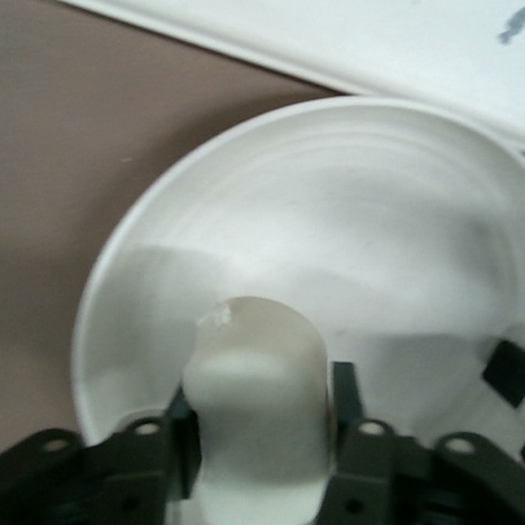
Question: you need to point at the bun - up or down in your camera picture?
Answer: up

